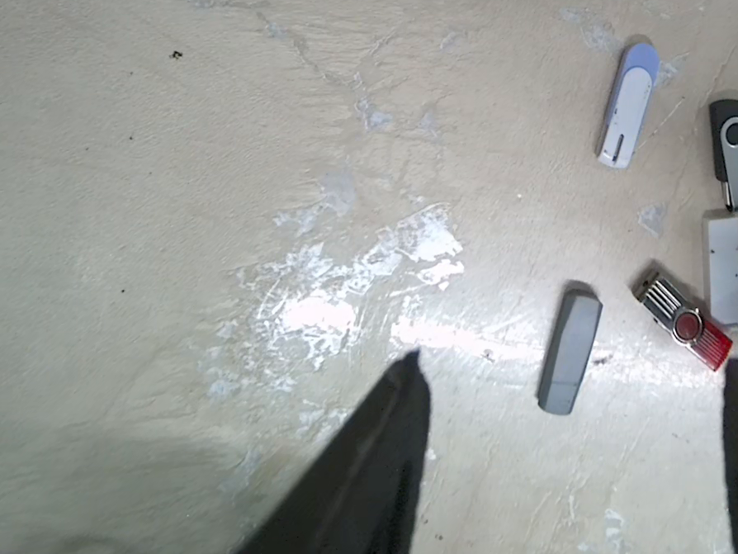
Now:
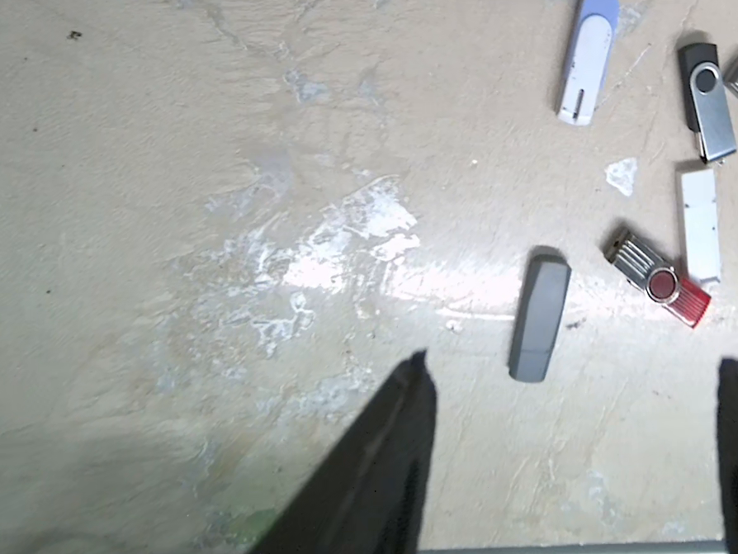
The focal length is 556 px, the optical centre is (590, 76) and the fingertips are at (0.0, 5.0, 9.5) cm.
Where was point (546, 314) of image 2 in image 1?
[577, 348]
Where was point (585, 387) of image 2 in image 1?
[608, 424]
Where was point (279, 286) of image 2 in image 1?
[332, 302]
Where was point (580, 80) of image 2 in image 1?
[621, 126]
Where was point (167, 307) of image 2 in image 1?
[228, 314]
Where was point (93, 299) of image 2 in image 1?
[162, 301]
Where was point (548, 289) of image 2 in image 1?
[580, 323]
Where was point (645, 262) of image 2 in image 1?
[671, 303]
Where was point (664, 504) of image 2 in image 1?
[678, 552]
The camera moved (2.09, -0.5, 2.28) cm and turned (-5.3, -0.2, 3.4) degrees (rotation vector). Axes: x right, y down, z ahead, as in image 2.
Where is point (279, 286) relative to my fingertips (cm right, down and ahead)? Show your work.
In image 1: (332, 302)
Lens distortion: small
Corrected for the turn = (332, 302) rotated by (5.3, 0.2, -3.4) degrees = (355, 258)
Parallax in x = 355 - 279 = 76 px
Pixels from centre = 355 - 590 = -235 px
Depth = (focal length · move right - pixels from centre · move ahead) / parallax = (556 · 2.09 - (-235) · 2.28) / 76 = (1162.04 - (-535.8)) / 76 = 1697.84 / 76 = 22.3 cm
Right of the camera ≈ -12.4 cm
Down from the camera ≈ 7.9 cm
Offset = (right, down, depth) - fingertips = (-12.4, 7.9, 22.3) - (0.0, 5.0, 9.5) = (-12.4, 2.9, 12.8) cm
Between the fingers? no
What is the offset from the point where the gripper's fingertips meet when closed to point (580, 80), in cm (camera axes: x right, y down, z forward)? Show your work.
In image 1: (621, 126)
Lens distortion: small
Corrected for the turn = (621, 126) rotated by (5.3, 0.2, -3.4) degrees = (624, 72)
Parallax in x = 624 - 580 = 44 px
Pixels from centre = 624 - 590 = 34 px
Depth = (focal length · move right - pixels from centre · move ahead) / parallax = (556 · 2.09 - 34 · 2.28) / 44 = (1162.04 - 77.52) / 44 = 1084.52 / 44 = 24.6 cm
Right of the camera = (x - centre x) · depth / focal length = (580 - 590) · 24.6 / 556 = -0.4 cm
Down from the camera = (y - centre y) · depth / focal length = (80 - 76) · 24.6 / 556 = 0.2 cm
Offset = (right, down, depth) - fingertips = (-0.4, 0.2, 24.6) - (0.0, 5.0, 9.5) = (-0.4, -4.8, 15.1) cm
Between the fingers? no
